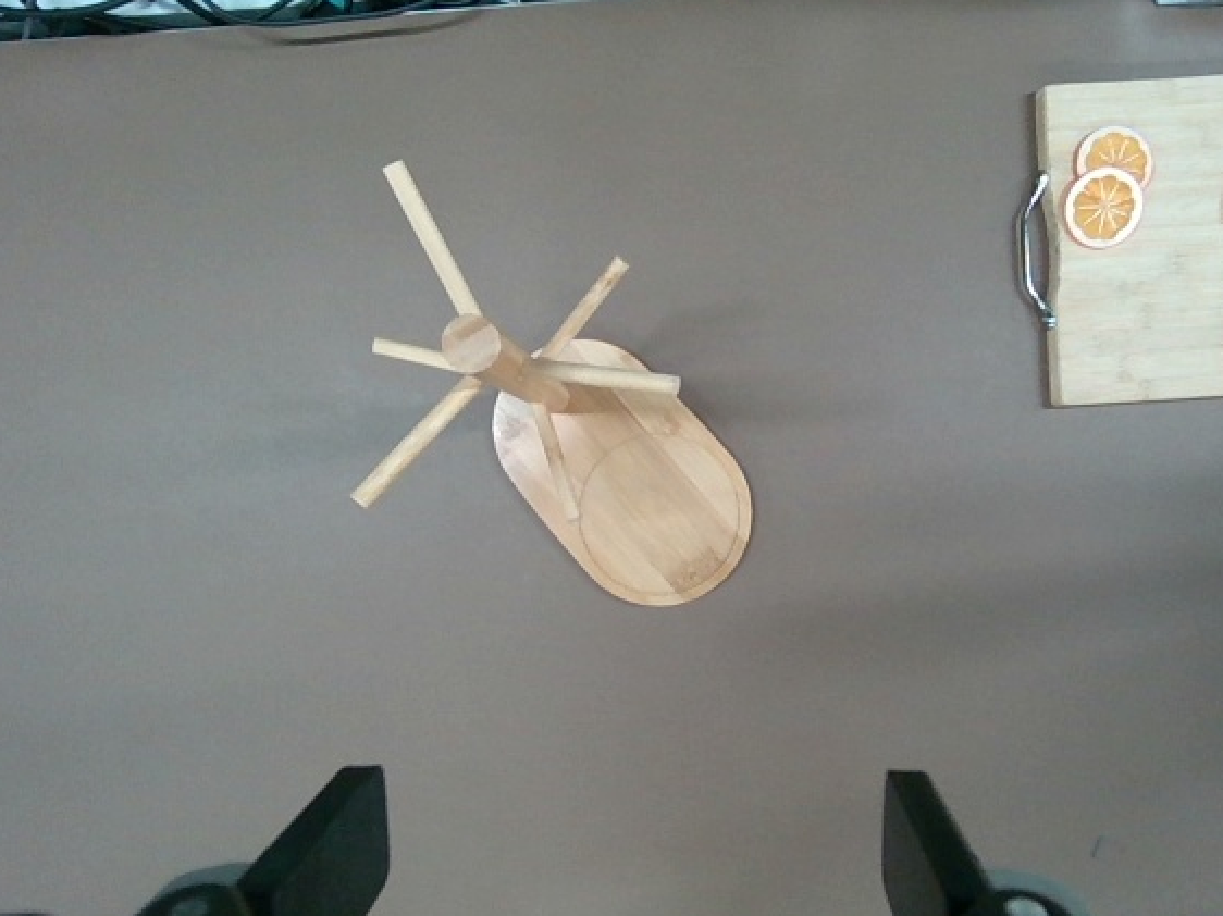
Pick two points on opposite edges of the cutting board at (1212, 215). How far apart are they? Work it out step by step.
Physical span ≈ 23.9 cm
Opposite edges: (1205, 76), (1221, 395)
Span in pixels = √((1221 − 1205)² + (395 − 76)²) = 319 px
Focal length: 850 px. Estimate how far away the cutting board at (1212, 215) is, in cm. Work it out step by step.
Distance from the camera = focal length × physical span / span in pixels = 850 × 23.9 / 319 = 63.7 cm
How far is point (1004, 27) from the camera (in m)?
0.634
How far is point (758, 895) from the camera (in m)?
0.655
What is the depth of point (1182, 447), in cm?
65.4
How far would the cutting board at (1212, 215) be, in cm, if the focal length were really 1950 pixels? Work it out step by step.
Distance from the camera = focal length × physical span / span in pixels = 1950 × 23.9 / 319 = 146.1 cm
